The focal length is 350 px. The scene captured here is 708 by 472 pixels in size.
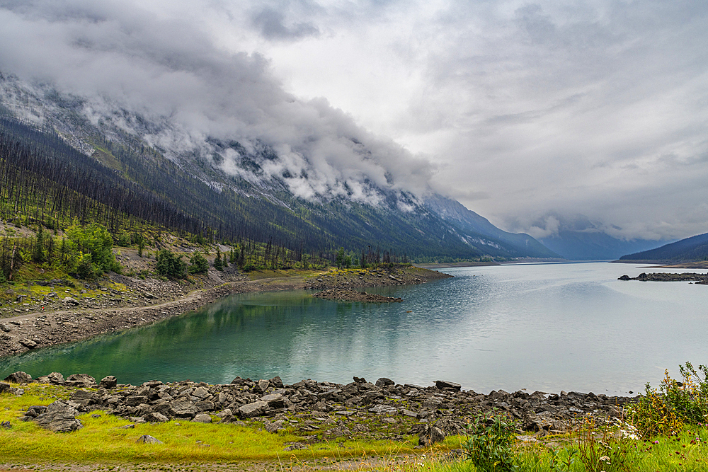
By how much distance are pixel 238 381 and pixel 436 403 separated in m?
15.0

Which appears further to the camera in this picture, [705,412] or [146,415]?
[146,415]

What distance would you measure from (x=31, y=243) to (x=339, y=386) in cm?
6538

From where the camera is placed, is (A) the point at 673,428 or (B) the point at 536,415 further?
(B) the point at 536,415

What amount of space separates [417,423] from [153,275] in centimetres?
7736

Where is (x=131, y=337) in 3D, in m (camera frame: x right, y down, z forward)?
(-29.64, 13.57, 46.12)

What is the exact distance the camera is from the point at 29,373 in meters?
30.5

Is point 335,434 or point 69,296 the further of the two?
point 69,296

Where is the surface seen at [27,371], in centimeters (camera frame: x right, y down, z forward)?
(-2925, 1211, 3102)

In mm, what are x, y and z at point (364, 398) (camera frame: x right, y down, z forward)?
(702, 10368, 22156)

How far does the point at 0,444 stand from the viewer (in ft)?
45.2

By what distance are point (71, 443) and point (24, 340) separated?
3347cm

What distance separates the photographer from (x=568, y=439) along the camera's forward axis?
13680 millimetres

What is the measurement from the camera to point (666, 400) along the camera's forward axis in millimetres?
9398

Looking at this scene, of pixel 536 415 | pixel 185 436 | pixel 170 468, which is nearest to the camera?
pixel 170 468

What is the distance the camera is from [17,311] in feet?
136

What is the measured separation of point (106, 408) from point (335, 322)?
43222 mm

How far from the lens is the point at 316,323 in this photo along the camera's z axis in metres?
60.1

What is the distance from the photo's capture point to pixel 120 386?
25.1 m

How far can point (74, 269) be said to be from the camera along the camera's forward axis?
185 ft

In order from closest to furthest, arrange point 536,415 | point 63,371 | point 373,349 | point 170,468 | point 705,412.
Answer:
point 705,412 < point 170,468 < point 536,415 < point 63,371 < point 373,349

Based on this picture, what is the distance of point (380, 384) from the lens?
87.5 feet

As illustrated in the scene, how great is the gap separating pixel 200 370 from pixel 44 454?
20217mm
